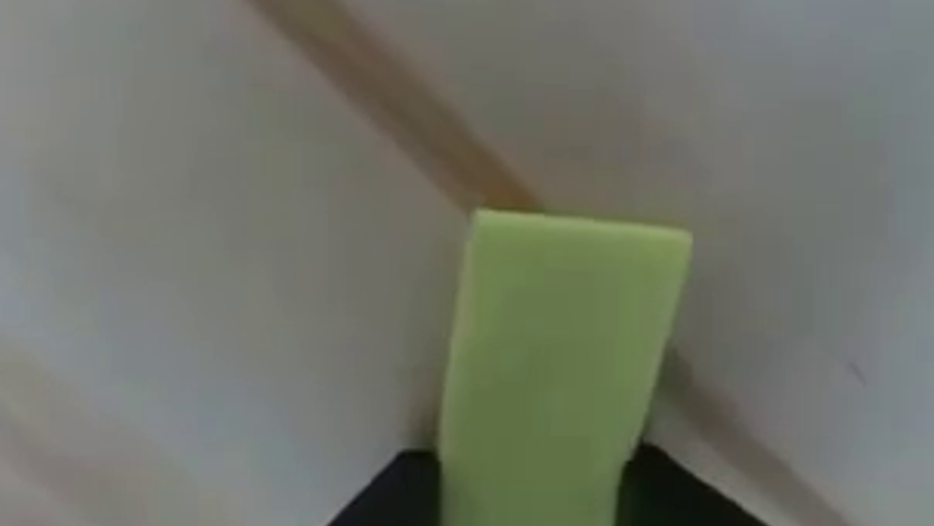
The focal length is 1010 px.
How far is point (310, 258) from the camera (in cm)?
8.8
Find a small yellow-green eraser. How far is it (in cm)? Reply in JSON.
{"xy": [570, 283], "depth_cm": 8.7}
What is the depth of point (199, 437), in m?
0.097
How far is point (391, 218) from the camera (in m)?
0.086
